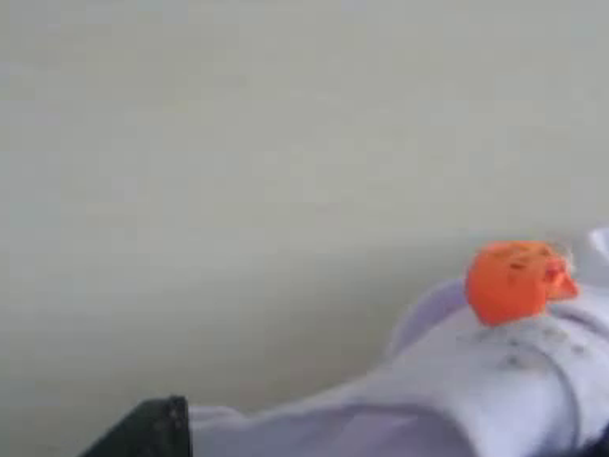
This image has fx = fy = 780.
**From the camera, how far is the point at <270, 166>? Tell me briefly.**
Measured from the camera, the point at <270, 166> is 332 millimetres away.

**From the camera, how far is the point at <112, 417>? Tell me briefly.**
Measured from the camera, the point at <112, 417> is 289 millimetres away.

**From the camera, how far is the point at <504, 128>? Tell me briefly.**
Measured from the camera, the point at <504, 128> is 345 millimetres away.

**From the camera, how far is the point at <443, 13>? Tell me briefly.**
Measured from the camera, the point at <443, 13> is 368 millimetres away.

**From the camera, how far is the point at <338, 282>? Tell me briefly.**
Measured from the camera, the point at <338, 282> is 313 millimetres away.

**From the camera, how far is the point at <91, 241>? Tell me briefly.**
Measured from the camera, the point at <91, 241> is 314 millimetres away.

